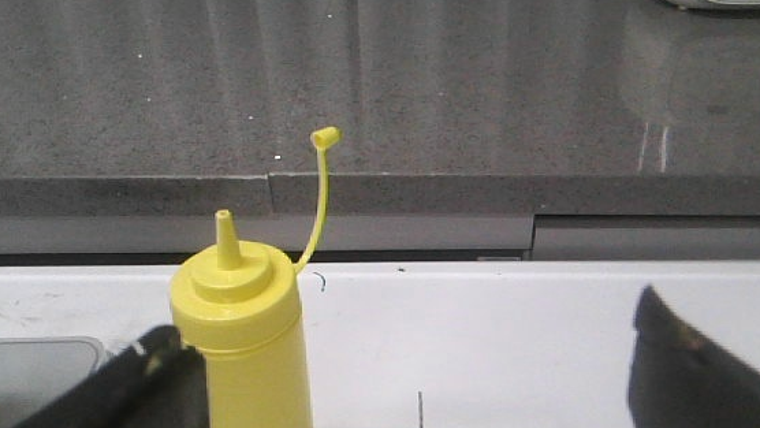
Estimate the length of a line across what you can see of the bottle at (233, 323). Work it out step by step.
True size ~ 6.3 cm
Edge pixels: (173, 320), (303, 328)
Size in pixels = sqrt((303 - 173)**2 + (328 - 320)**2) = 130 px
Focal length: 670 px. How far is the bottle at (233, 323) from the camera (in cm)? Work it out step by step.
Distance from the camera = focal length * true size / size in pixels = 670 * 6.3 / 130 = 32.5 cm
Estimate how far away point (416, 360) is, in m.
0.505
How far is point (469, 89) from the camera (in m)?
0.707
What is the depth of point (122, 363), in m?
0.097
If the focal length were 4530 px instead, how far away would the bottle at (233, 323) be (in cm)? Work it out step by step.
Distance from the camera = focal length * true size / size in pixels = 4530 * 6.3 / 130 = 219.5 cm
